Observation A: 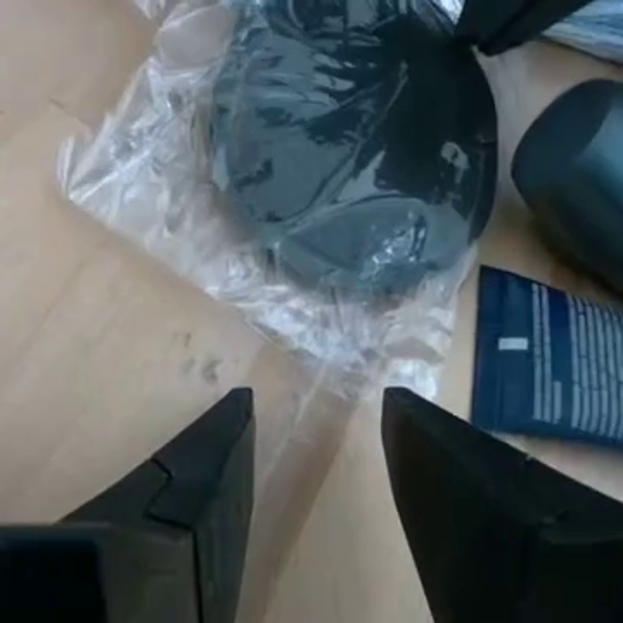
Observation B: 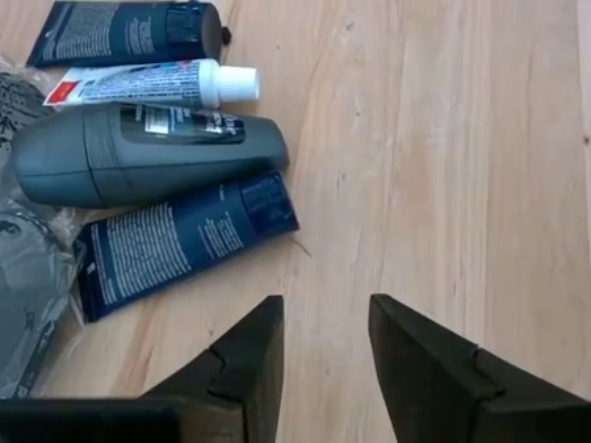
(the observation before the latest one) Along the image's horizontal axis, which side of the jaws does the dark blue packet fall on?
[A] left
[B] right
B
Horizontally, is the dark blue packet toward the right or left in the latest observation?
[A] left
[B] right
A
